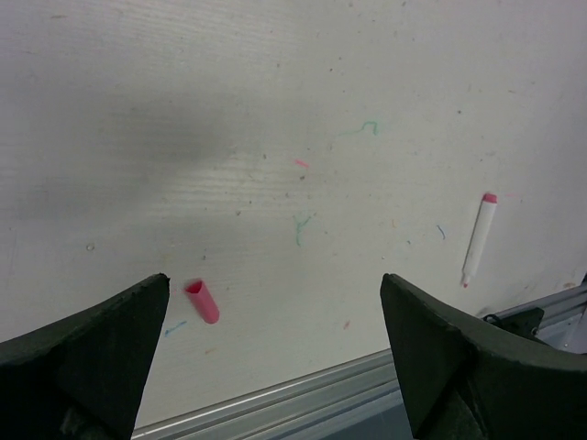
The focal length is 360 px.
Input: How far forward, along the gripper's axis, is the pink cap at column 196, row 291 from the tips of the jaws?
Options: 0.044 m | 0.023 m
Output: 0.044 m
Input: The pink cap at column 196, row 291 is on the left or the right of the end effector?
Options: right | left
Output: left
